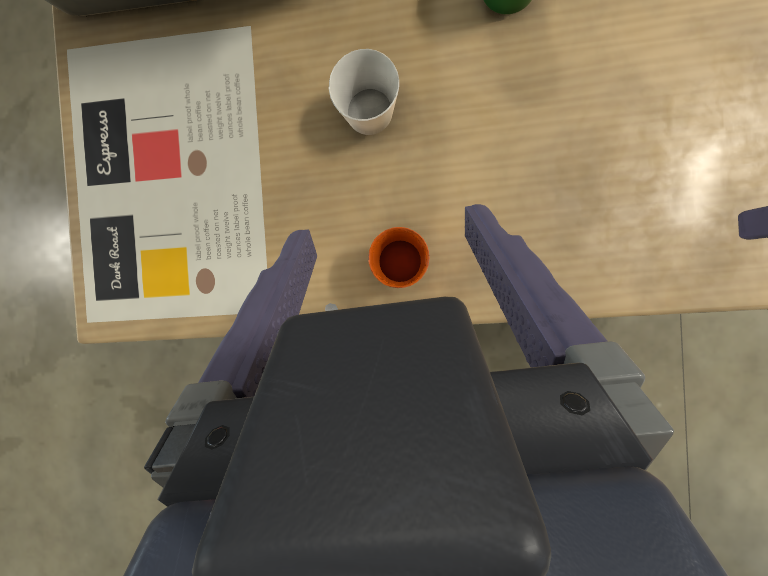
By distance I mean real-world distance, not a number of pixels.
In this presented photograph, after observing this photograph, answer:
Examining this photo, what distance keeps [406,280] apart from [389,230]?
3.68 inches

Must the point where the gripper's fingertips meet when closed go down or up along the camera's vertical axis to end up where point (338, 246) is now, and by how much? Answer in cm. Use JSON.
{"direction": "up", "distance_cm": 3.2}

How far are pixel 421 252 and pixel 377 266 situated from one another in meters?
0.064

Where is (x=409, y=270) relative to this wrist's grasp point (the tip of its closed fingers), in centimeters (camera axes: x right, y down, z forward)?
(3.5, 0.4, 28.6)

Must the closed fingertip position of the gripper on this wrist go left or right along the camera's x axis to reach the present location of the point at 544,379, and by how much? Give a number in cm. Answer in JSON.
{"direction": "right", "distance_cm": 2.9}

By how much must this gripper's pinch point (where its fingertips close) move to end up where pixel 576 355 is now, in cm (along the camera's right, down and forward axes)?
(4.4, 4.6, -9.2)

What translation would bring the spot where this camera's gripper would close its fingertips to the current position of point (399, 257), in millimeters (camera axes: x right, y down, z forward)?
(21, -15, 287)

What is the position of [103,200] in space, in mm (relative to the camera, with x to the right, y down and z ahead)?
(-440, -137, 487)

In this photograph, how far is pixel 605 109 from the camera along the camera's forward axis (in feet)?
1.410

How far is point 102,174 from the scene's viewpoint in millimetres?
487

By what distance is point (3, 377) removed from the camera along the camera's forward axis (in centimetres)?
150.6

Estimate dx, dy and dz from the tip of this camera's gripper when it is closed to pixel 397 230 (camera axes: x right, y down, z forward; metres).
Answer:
(0.015, -0.043, 0.227)

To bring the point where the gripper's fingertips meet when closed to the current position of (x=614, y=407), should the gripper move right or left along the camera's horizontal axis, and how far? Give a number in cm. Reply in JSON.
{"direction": "right", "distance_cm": 3.8}

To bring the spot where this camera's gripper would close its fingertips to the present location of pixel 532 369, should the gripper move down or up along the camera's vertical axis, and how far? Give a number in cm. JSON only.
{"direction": "down", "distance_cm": 4.6}

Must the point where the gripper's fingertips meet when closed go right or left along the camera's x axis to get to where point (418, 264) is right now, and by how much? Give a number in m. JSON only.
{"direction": "right", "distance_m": 0.048}

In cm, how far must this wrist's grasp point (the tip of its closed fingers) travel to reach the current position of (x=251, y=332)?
9.1

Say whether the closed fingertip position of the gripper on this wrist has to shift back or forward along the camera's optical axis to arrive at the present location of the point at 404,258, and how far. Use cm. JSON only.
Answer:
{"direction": "forward", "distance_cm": 28.6}

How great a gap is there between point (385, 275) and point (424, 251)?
0.078 meters

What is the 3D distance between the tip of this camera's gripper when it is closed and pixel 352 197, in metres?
0.314

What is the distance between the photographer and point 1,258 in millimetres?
1495
